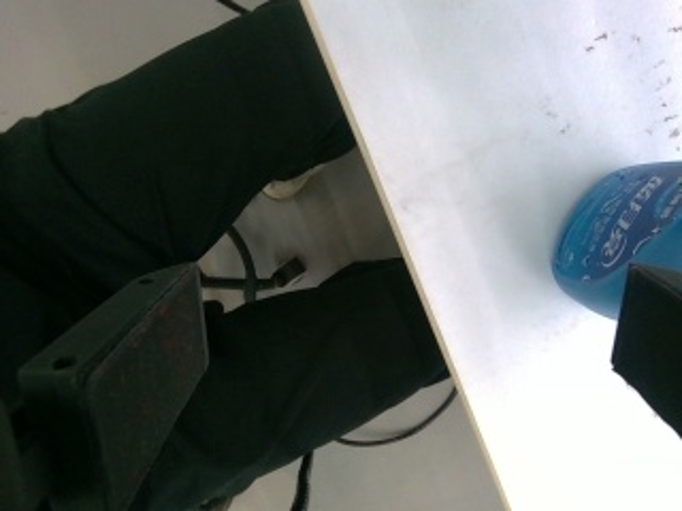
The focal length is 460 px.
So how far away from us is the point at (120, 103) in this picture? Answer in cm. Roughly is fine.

The depth is 42cm.

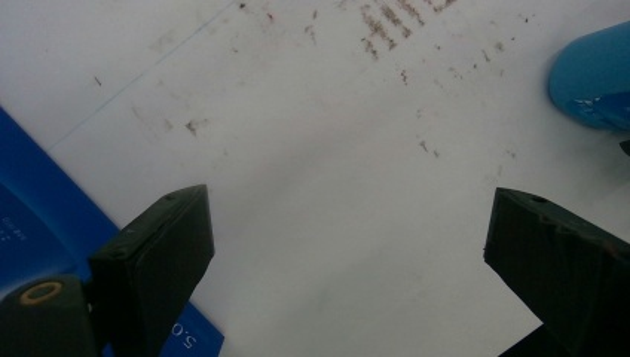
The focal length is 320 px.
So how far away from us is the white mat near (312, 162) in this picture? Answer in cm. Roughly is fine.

The depth is 20cm.

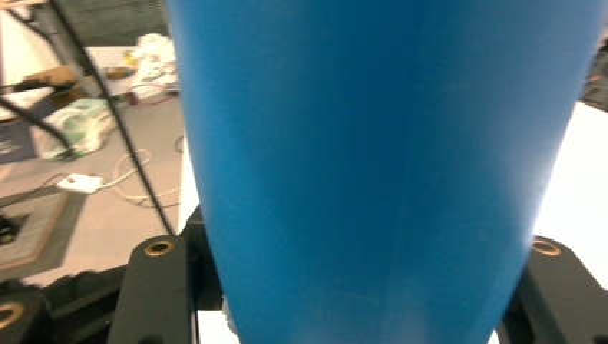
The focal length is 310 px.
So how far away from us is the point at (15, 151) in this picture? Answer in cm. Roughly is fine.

The depth is 183cm.

